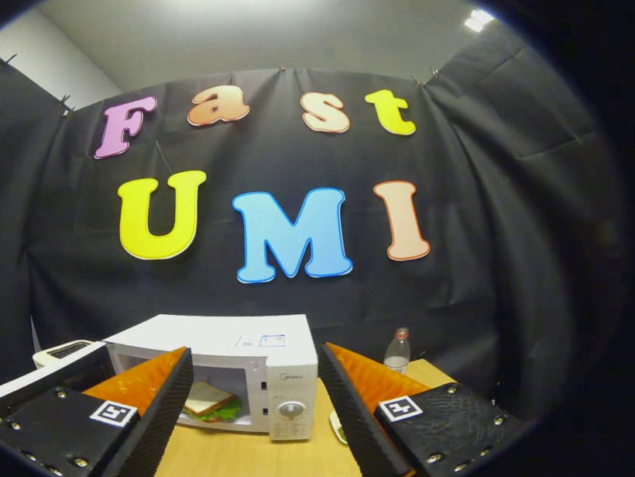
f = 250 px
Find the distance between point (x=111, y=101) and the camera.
67.4 centimetres
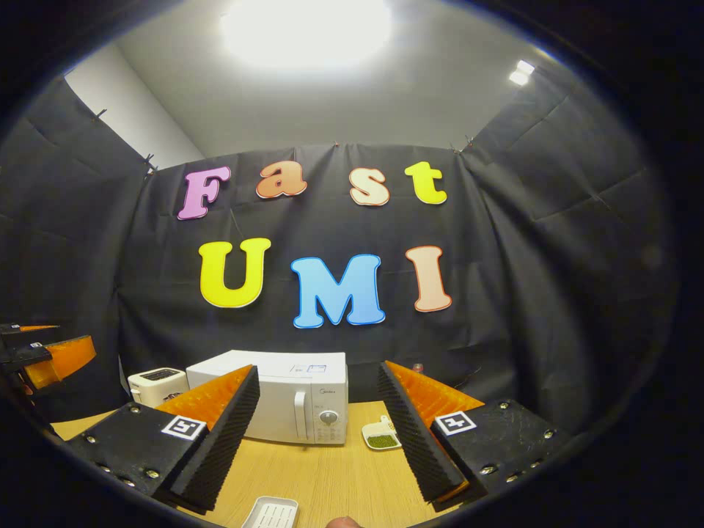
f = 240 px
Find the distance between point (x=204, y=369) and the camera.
45.5 centimetres
